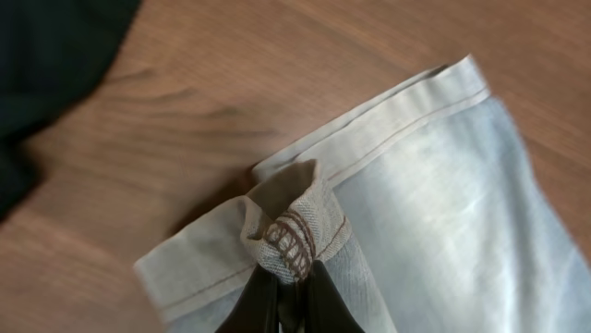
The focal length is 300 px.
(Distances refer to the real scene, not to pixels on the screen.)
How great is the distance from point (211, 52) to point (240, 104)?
0.143 ft

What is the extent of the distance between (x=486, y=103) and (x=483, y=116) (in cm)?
1.1

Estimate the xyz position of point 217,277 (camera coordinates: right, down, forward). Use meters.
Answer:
(-0.053, 0.072, 0.197)

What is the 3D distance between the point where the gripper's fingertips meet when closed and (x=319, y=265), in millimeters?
13

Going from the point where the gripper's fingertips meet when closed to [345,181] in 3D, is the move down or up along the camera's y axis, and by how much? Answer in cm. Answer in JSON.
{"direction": "up", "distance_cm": 2.3}

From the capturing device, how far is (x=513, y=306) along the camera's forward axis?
24.7 cm

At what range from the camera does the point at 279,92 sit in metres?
0.23

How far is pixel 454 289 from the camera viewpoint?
0.24m

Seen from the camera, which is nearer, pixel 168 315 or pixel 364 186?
pixel 168 315

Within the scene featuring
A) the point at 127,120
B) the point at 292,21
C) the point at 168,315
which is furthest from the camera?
the point at 292,21

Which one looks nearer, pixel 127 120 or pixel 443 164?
pixel 127 120

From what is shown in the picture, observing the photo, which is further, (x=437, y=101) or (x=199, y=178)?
(x=437, y=101)

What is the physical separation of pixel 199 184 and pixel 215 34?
111mm

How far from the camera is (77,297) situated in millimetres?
200

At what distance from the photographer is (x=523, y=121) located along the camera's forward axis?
0.26 m

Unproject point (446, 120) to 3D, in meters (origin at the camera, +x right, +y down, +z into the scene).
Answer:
(0.123, -0.038, 0.246)

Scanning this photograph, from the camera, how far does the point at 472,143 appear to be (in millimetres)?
248

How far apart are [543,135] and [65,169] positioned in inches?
14.89

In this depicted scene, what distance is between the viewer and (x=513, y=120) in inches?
10.03

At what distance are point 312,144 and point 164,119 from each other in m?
0.11

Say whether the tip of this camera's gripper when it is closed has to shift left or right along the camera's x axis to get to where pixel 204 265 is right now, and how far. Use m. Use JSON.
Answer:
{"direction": "left", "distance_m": 0.060}

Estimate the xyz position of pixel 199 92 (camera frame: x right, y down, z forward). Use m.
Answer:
(-0.072, -0.055, 0.218)

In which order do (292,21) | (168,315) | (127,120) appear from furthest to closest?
(292,21), (127,120), (168,315)

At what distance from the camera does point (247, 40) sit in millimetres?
224

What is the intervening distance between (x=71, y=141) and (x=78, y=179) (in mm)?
26

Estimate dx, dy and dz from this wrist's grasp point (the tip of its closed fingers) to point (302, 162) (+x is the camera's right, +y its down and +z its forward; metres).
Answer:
(0.004, -0.037, 0.111)

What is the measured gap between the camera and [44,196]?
0.655 feet
